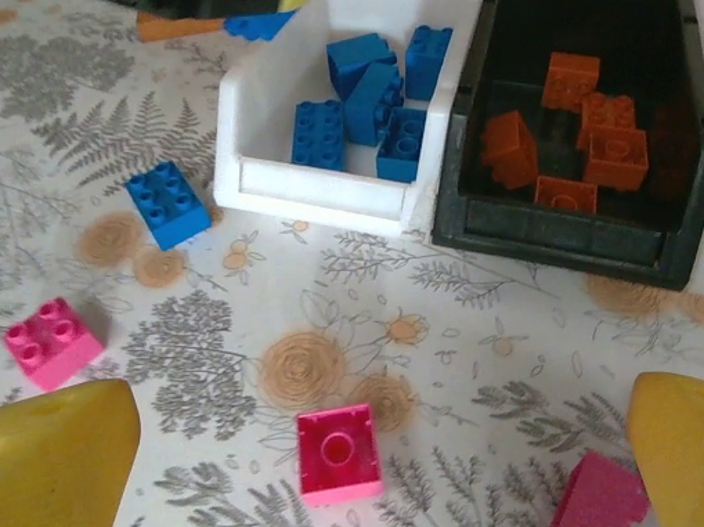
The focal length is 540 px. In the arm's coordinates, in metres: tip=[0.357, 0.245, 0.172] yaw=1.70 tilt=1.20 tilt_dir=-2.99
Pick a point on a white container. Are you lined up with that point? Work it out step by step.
White container: at (386, 2)
Going straight down, the gripper lands: below the image
Error right in the image ~ 0.003 m
Error up in the image ~ 0.313 m
Image right, in the arm's axes = (cos(yaw), sin(yaw)) = (cos(1.70), sin(1.70)) = (-0.129, 0.992)
Image up, in the arm's axes = (-sin(yaw), cos(yaw)) = (-0.992, -0.129)
Move = error right * image right + error up * image up = 0.003 * (-0.129, 0.992) + 0.313 * (-0.992, -0.129) = (-0.311, -0.037) m
Target = tip + move = (0.357, 0.245) + (-0.311, -0.037) = (0.046, 0.208) m
Distance to move = sqrt((-0.311)**2 + (-0.037)**2) = 0.313 m
Lined up (within 0.02 m)? 0.313 >= 0.02, so no
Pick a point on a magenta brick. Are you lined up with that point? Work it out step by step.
Magenta brick: at (50, 345)
Going straight down, the gripper lands: below the image
Error right in the image ~ -0.165 m
Error up in the image ~ 0.088 m
Image right, in the arm's axes = (cos(yaw), sin(yaw)) = (cos(1.70), sin(1.70)) = (-0.129, 0.992)
Image up, in the arm's axes = (-sin(yaw), cos(yaw)) = (-0.992, -0.129)
Move = error right * image right + error up * image up = -0.165 * (-0.129, 0.992) + 0.088 * (-0.992, -0.129) = (-0.066, -0.175) m
Target = tip + move = (0.357, 0.245) + (-0.066, -0.175) = (0.291, 0.070) m
Distance to move = sqrt((-0.066)**2 + (-0.175)**2) = 0.187 m
Lined up (within 0.02 m)? 0.187 >= 0.02, so no
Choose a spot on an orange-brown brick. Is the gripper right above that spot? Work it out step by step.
Orange-brown brick: at (573, 74)
Going straight down, the gripper lands: below the image
Error right in the image ~ 0.120 m
Error up in the image ~ 0.258 m
Image right, in the arm's axes = (cos(yaw), sin(yaw)) = (cos(1.70), sin(1.70)) = (-0.129, 0.992)
Image up, in the arm's axes = (-sin(yaw), cos(yaw)) = (-0.992, -0.129)
Move = error right * image right + error up * image up = 0.120 * (-0.129, 0.992) + 0.258 * (-0.992, -0.129) = (-0.271, 0.086) m
Target = tip + move = (0.357, 0.245) + (-0.271, 0.086) = (0.086, 0.331) m
Distance to move = sqrt((-0.271)**2 + 0.086**2) = 0.284 m
Lined up (within 0.02 m)? 0.284 >= 0.02, so no
